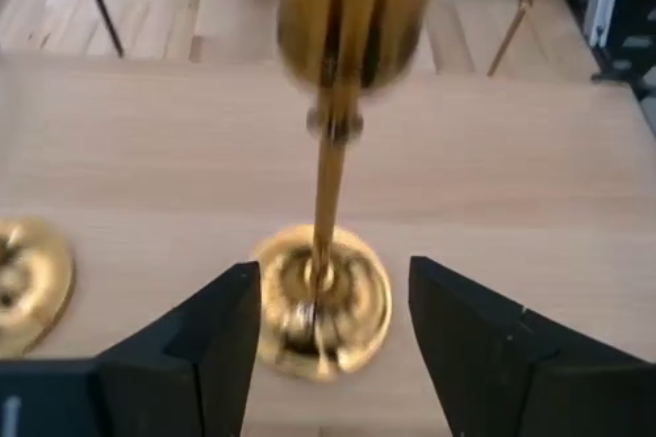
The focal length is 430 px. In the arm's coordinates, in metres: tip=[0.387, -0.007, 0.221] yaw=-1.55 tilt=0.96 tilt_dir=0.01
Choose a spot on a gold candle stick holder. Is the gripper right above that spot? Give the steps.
Gold candle stick holder: at (318, 293)
Spot straight below the gripper: (321, 354)
Gap right in the picture ≈ -0.002 m
Gap up in the picture ≈ 0.020 m
Picture right, in the arm's axes = (cos(yaw), sin(yaw)) = (cos(-1.55), sin(-1.55)) = (0.021, -1.000)
Picture up, in the arm's axes = (-sin(yaw), cos(yaw)) = (1.000, 0.021)
Move = gap right * picture right + gap up * picture up = -0.002 * (0.021, -1.000) + 0.020 * (1.000, 0.021) = (0.020, 0.002) m
Goal = tip + move = (0.387, -0.007) + (0.020, 0.002) = (0.407, -0.005) m
Distance to move = sqrt(0.020^2 + 0.002^2) = 0.02010 m
Lined up (within 0.02 m)? 0.02010 >= 0.02, so no
